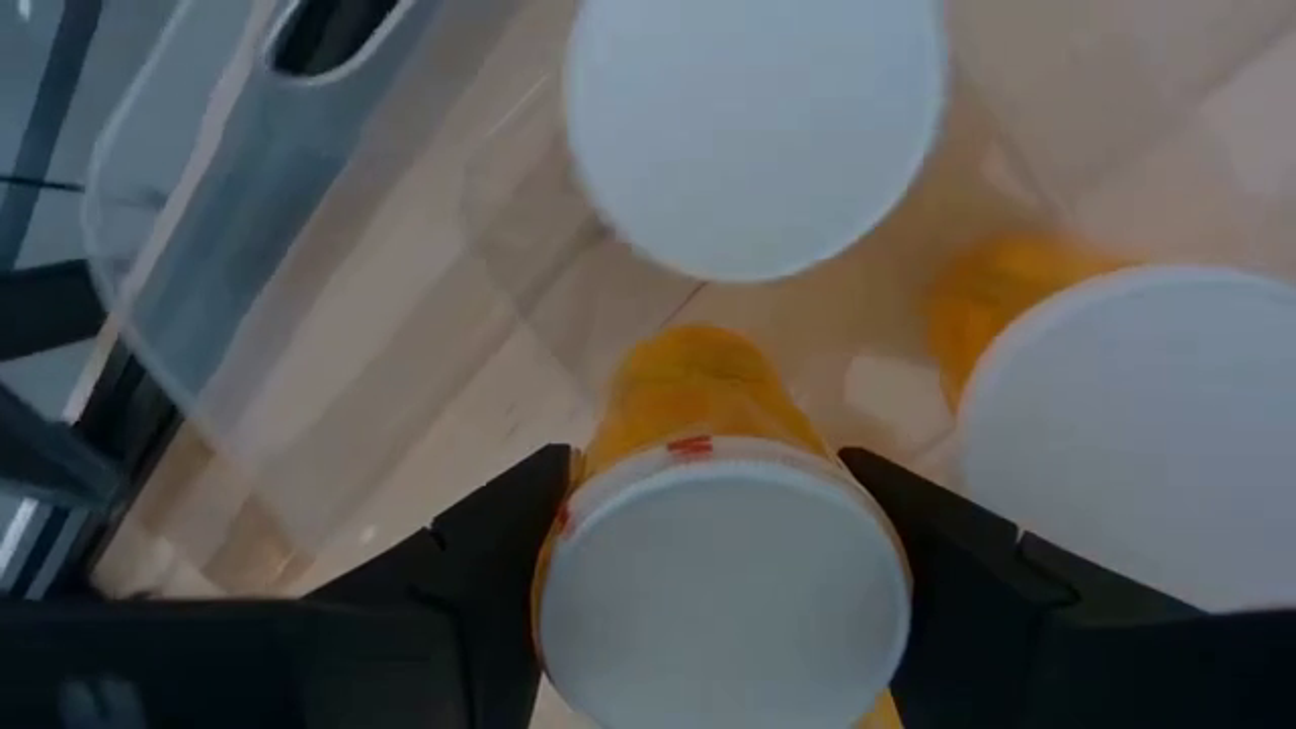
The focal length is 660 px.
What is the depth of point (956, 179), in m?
0.13
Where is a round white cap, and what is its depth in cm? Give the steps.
Pixel: (725, 600)
Endpoints: (543, 595), (908, 595)
Span in the image = 908 - 543 = 365 px
Actual span: about 3.9 cm
Distance from the camera = focal length * actual span / span in the image = 660 * 3.9 / 365 = 7.1 cm
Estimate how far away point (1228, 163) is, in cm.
11.4
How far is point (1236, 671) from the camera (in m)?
0.04
